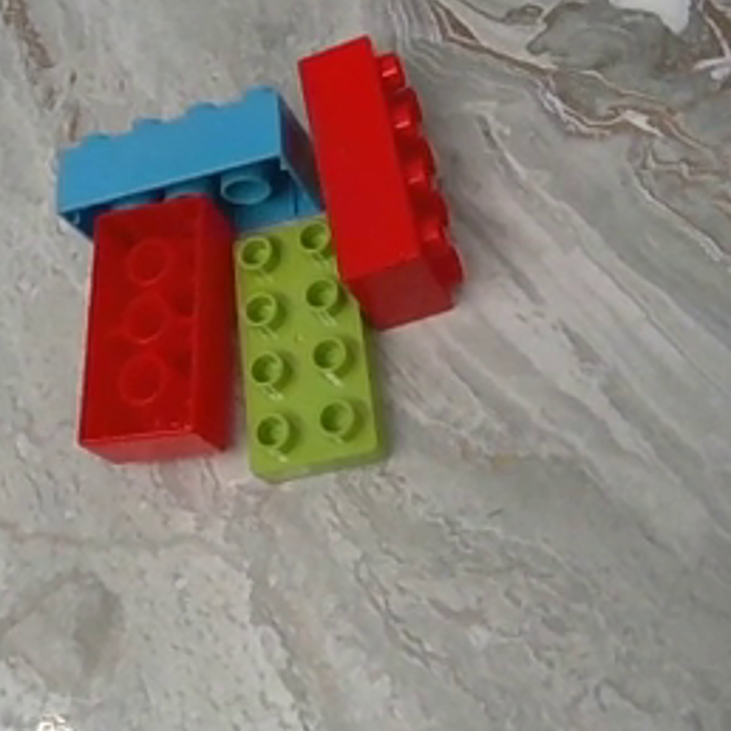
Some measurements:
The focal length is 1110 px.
Operator: To end up at the flat red brick at (157, 324), should the lime brick at (307, 347) be nudged left or right?
Robot: Left
Operator: Looking at the gripper camera image, is the lime brick at (307, 347) narrower than 5.9 centimeters? Return a boolean.
Robot: True
Operator: Which direction on screen, down or up, brings the flat red brick at (157, 324) to the light blue brick at (177, 162)?
Robot: Up
Operator: Using the lime brick at (307, 347) as the anchor, say whether the light blue brick at (177, 162) is right or left of it in the image.
Robot: Left
Operator: In screen terms, is the light blue brick at (177, 162) up or down from the lime brick at (307, 347)?
Robot: Up
